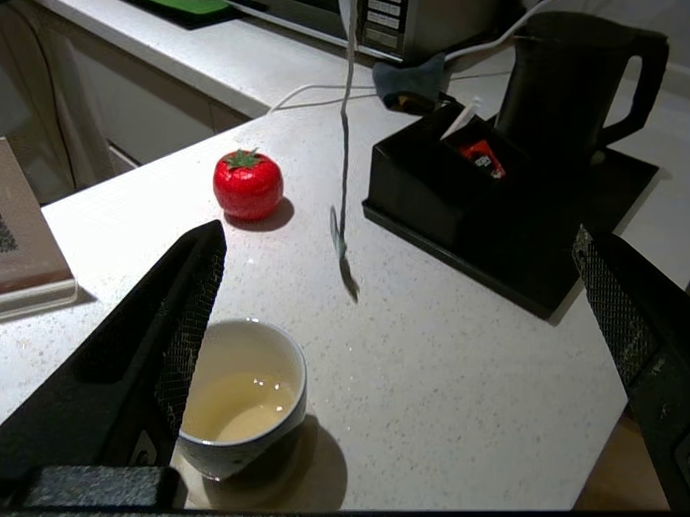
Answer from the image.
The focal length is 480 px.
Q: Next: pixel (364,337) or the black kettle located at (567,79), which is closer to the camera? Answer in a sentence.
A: Measured from the camera, the closer of pixel (364,337) and the black kettle located at (567,79) is pixel (364,337).
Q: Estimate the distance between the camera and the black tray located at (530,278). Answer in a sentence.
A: The depth of the black tray located at (530,278) is 48.1 cm.
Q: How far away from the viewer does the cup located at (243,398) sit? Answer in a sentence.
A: From the viewpoint of this photo, the cup located at (243,398) is 34.7 cm away.
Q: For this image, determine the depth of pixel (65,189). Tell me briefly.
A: Measured from the camera, pixel (65,189) is 179.7 cm away.
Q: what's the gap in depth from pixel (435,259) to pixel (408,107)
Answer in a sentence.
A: Along the depth axis, pixel (408,107) lies beyond pixel (435,259) by 23.4 cm.
